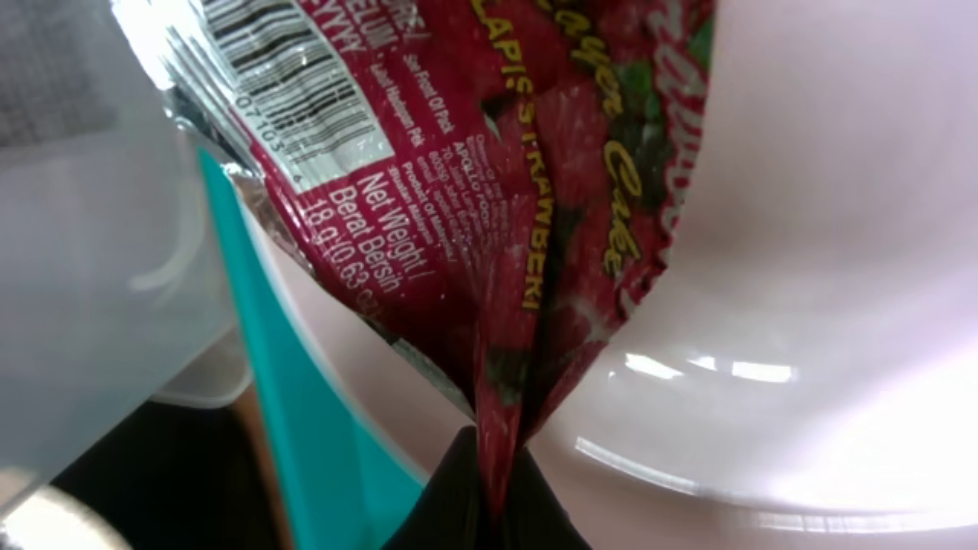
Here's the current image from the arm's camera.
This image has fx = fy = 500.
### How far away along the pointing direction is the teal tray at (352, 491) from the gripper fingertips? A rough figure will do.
approx. 31 mm

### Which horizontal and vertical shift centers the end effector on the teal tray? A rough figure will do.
left: 40 mm and down: 48 mm

